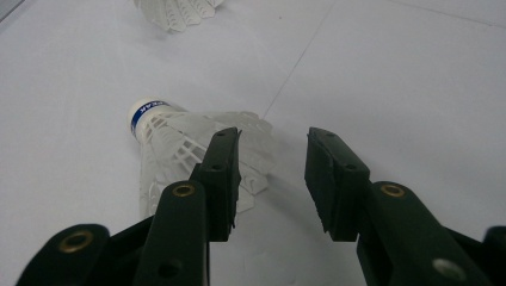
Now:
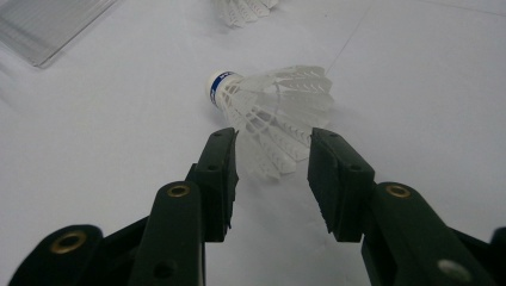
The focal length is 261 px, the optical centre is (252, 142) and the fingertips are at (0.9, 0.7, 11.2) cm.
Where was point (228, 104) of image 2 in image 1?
[148, 141]
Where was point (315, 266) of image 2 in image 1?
out of view
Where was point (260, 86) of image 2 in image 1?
[191, 128]
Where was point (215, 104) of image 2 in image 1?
[135, 137]
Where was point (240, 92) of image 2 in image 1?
[165, 128]
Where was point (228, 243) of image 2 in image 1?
out of view
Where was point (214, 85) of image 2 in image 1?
[135, 116]
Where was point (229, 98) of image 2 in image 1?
[151, 133]
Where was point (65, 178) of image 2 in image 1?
out of view
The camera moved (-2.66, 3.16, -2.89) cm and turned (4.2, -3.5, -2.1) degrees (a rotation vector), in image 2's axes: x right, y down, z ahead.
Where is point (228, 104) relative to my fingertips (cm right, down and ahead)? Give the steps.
In image 1: (148, 141)
Lens distortion: small
With the camera's turn undone = (148, 141) rotated by (-4.2, 3.5, 2.1) degrees = (166, 157)
Parallax in x = 166 - 228 = -62 px
Pixels from centre = 166 - 252 = -86 px
Depth = (focal length × move right - pixels from centre × move ahead) / parallax = (261 × (-2.66) - (-86) × (-2.89)) / (-62) = (-694.26 - 248.54) / (-62) = -942.8 / (-62) = 15.2 cm
Right of the camera = (x - centre x) × depth / focal length = (228 - 252) × 15.2 / 261 = -1.4 cm
Down from the camera = (y - centre y) × depth / focal length = (104 - 142) × 15.2 / 261 = -2.2 cm
From the fingertips = (right, down, depth) - fingertips = (-1.4, -2.2, 15.2) - (0.9, 0.7, 11.2) = (-2.3, -2.9, 4.0) cm
Between the fingers? no
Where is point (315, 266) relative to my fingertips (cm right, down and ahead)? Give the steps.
In image 1: out of view, so can't triangulate
Depth by eye ≈ 12.8 cm
Right of the camera = (x - centre x) × depth / focal length = (315 - 252) × 12.8 / 261 = 3.1 cm
Down from the camera = (y - centre y) × depth / focal length = (266 - 142) × 12.8 / 261 = 6.1 cm
From the fingertips = (right, down, depth) - fingertips = (3.1, 6.1, 12.8) - (0.9, 0.7, 11.2) = (2.2, 5.4, 1.6) cm
Between the fingers? no
